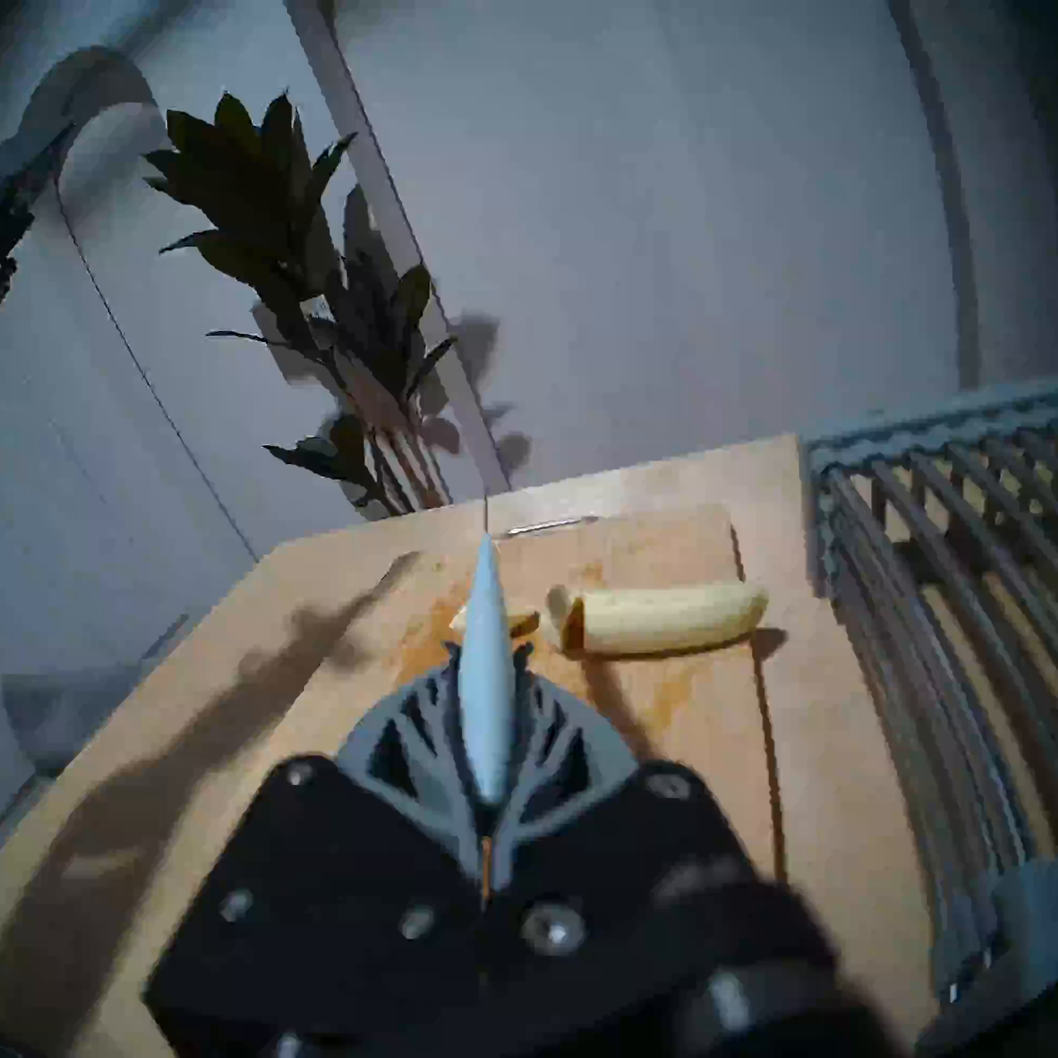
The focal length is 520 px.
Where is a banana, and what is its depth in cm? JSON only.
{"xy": [658, 617], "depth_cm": 23.5}
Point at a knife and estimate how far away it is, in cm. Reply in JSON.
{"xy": [486, 649], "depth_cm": 10.8}
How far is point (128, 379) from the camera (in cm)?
186.7
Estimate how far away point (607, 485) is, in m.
0.443
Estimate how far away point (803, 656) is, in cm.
22.9
